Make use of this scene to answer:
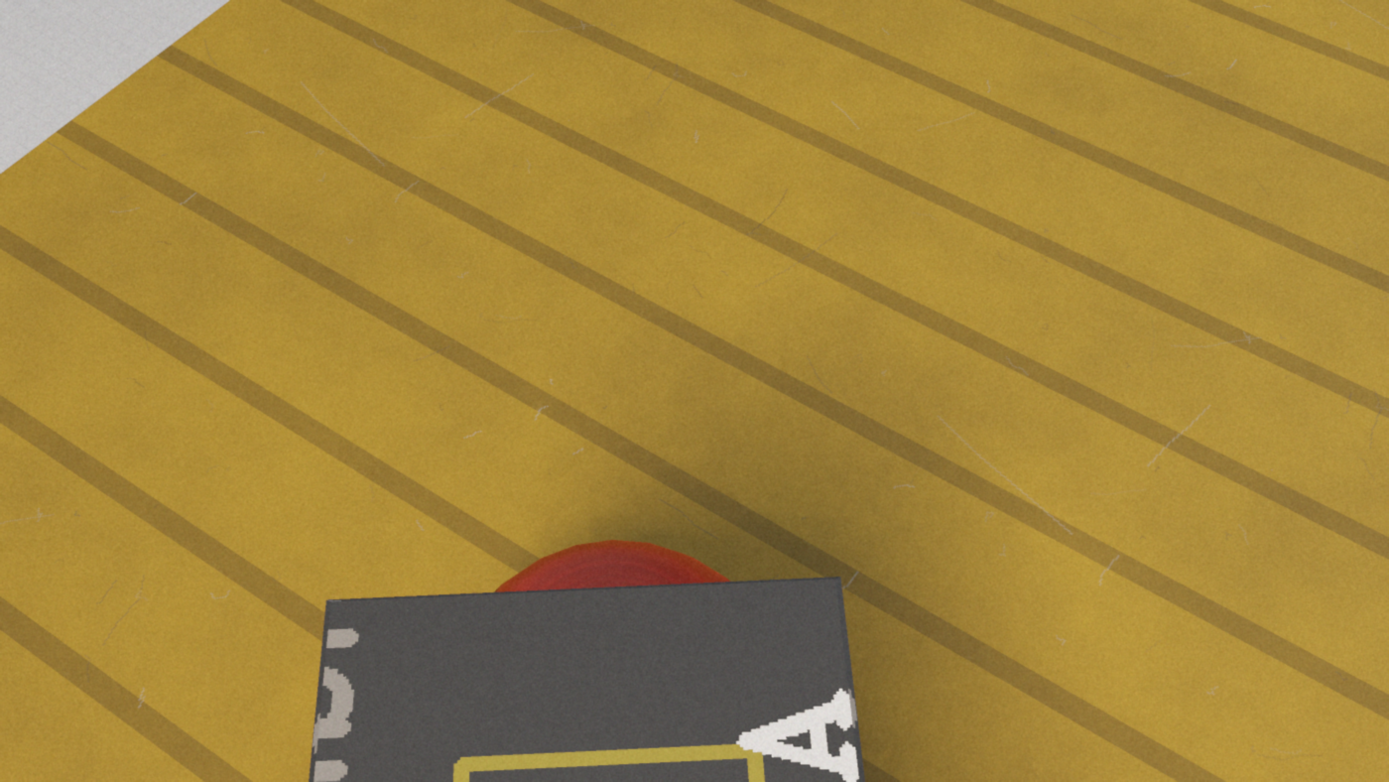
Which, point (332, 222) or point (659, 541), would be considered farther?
point (332, 222)

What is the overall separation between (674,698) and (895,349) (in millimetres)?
254

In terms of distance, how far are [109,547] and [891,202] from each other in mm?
230

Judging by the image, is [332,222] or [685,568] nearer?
[685,568]

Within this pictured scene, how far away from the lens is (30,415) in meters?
0.431

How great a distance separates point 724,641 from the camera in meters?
0.204

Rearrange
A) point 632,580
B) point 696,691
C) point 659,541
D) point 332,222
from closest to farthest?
point 696,691
point 632,580
point 659,541
point 332,222

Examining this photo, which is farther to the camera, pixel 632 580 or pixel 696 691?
pixel 632 580

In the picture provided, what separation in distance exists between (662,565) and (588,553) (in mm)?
15

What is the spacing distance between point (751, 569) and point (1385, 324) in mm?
188

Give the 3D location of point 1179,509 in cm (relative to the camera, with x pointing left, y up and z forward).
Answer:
(-12.0, -2.9, 41.2)

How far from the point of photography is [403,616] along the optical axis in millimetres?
207

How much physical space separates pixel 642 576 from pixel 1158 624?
137 mm

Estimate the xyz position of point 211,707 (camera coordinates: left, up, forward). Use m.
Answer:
(0.110, -0.072, 0.380)

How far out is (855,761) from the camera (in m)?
0.195

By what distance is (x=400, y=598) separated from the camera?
0.208 metres

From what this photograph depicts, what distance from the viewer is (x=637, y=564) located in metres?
0.331

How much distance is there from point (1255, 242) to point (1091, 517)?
0.356ft

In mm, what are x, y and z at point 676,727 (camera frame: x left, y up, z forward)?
(2, -40, 197)

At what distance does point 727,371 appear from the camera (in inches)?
17.27

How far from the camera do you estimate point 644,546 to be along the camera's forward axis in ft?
1.116

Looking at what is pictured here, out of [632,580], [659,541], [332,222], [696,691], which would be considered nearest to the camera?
[696,691]

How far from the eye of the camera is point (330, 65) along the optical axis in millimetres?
512
